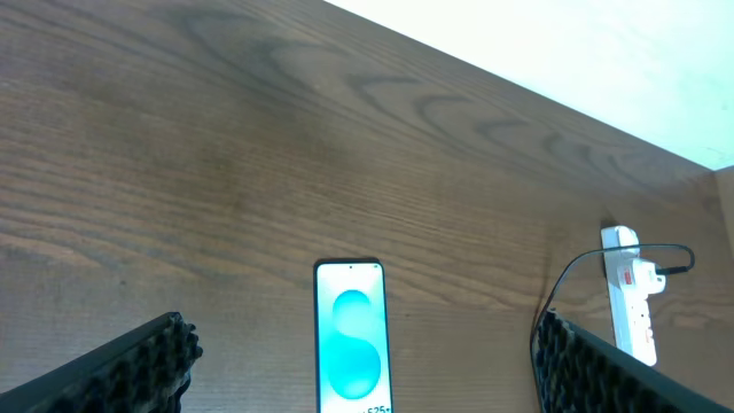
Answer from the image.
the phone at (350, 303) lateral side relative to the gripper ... Left
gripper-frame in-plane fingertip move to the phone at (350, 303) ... Left 2 cm and down 18 cm
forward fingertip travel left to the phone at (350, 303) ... 22 cm
